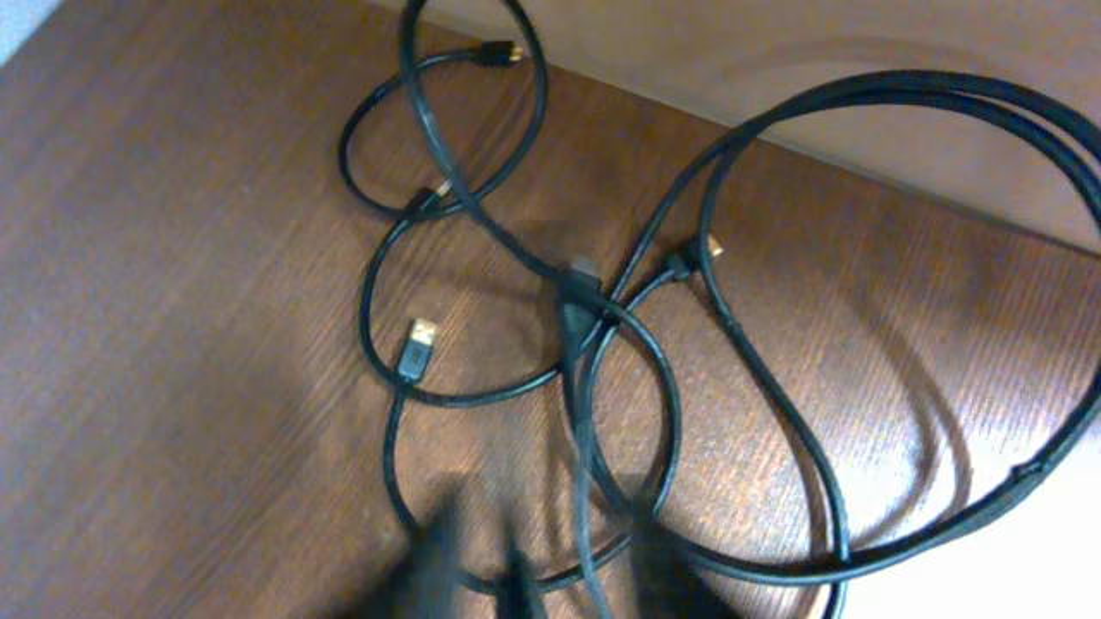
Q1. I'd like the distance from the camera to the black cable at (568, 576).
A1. approximately 0.240 m

